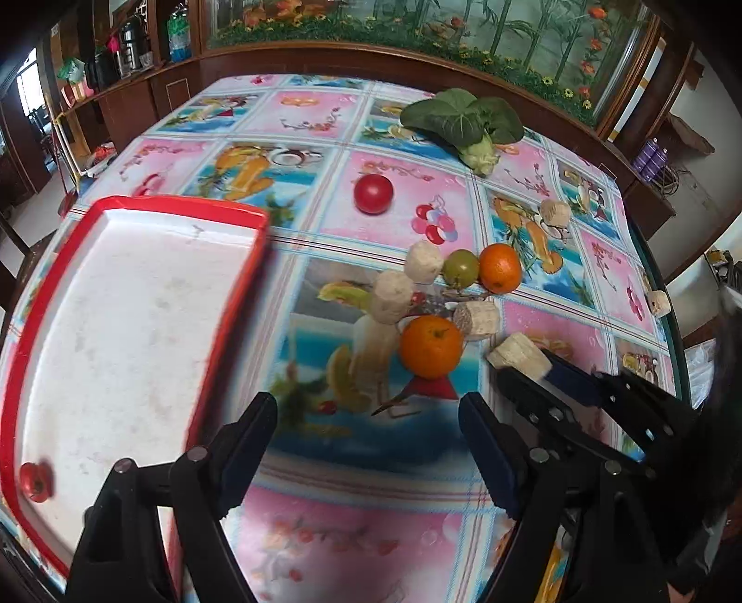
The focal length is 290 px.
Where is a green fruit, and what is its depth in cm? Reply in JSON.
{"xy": [460, 268], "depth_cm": 17.5}
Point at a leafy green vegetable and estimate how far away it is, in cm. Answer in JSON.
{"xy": [463, 121], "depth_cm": 23.5}
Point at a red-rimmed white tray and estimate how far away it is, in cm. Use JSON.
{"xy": [138, 297], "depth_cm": 15.2}
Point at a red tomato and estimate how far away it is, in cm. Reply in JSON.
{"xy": [373, 194], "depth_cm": 19.5}
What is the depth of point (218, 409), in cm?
13.6
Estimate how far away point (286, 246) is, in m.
0.19
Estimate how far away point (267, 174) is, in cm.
22.3
